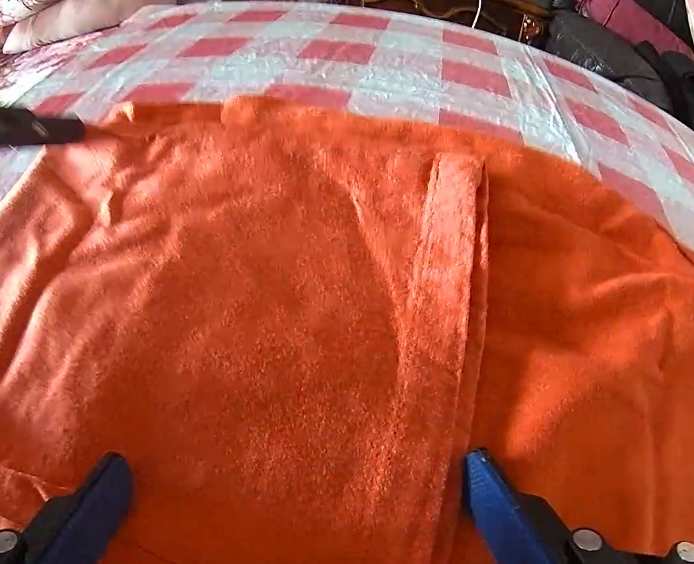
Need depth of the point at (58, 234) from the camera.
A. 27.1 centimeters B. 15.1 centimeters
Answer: B.
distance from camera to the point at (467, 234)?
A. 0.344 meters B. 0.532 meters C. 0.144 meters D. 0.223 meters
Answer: C.
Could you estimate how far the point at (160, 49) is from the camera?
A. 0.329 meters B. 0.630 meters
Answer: A.
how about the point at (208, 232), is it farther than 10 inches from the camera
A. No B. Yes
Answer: A.
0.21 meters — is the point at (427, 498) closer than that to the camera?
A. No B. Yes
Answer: B.
